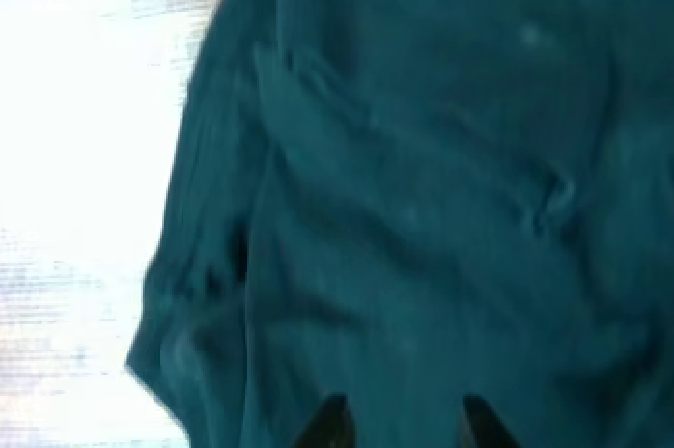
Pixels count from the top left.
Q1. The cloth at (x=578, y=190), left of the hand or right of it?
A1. Right.

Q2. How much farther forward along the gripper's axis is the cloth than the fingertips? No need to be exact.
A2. 101 millimeters.

